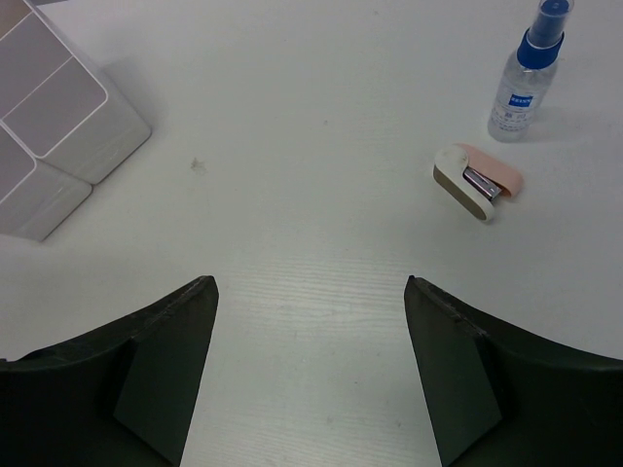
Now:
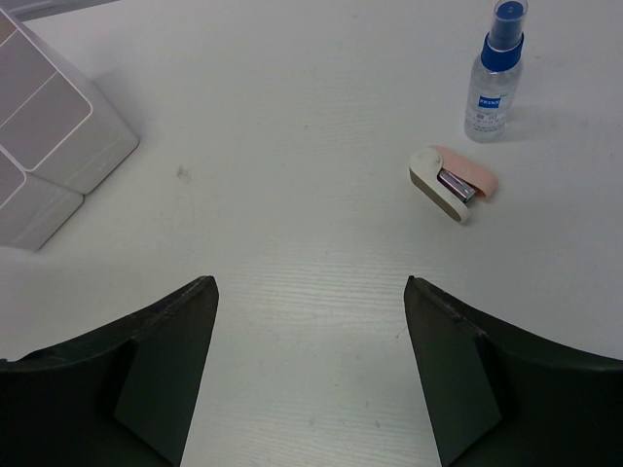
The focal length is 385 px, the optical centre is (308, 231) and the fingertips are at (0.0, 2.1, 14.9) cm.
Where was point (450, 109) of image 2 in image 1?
[473, 108]
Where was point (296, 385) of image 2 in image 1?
[314, 383]
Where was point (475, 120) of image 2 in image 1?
[502, 118]
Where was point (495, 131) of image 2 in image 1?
[520, 131]
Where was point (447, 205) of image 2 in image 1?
[472, 203]
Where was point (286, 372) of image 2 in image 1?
[304, 369]
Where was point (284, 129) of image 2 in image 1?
[304, 124]
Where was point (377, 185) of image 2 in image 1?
[399, 182]
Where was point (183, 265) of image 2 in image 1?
[194, 258]
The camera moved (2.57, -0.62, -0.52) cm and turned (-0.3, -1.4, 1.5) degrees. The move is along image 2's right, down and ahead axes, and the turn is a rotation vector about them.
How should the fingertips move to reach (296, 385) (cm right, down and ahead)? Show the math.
Same point in image 1: (314, 383)
Lens distortion: small
Without the rotation = (314, 383) rotated by (0.3, 1.4, -1.5) degrees = (327, 380)
Shift in x = 327 − 296 = 31 px
Pixels from centre = 327 − 308 = 19 px
Depth = (focal length × move right − pixels from centre × move ahead) / shift = (385 × 2.57 − 19 × (-0.52)) / 31 = (989.45 − (-9.88)) / 31 = 999.33 / 31 = 32.2 cm
Right of the camera = (x − centre x) × depth / focal length = (296 − 308) × 32.2 / 385 = -1.0 cm
Down from the camera = (y − centre y) × depth / focal length = (385 − 231) × 32.2 / 385 = 12.9 cm
From the fingertips = (right, down, depth) − fingertips = (-1.0, 12.9, 32.2) − (0.0, 2.1, 14.9) = (-1.0, 10.8, 17.3) cm
If I closed now, would that point be between the fingertips? no
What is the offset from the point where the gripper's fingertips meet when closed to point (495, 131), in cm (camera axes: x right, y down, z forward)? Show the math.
Same point in image 1: (520, 131)
Lens distortion: small
Without the rotation = (520, 131) rotated by (0.3, 1.4, -1.5) degrees = (530, 122)
Shift in x = 530 − 495 = 35 px
Pixels from centre = 530 − 308 = 222 px
Depth = (focal length × move right − pixels from centre × move ahead) / shift = (385 × 2.57 − 222 × (-0.52)) / 35 = (989.45 − (-115.44)) / 35 = 1104.89 / 35 = 31.6 cm
Right of the camera ≈ 15.6 cm
Down from the camera ≈ -8.4 cm
From the fingertips = (right, down, depth) − fingertips = (15.6, -8.4, 31.6) − (0.0, 2.1, 14.9) = (15.6, -10.5, 16.7) cm
If I closed now, would that point be between the fingertips? no
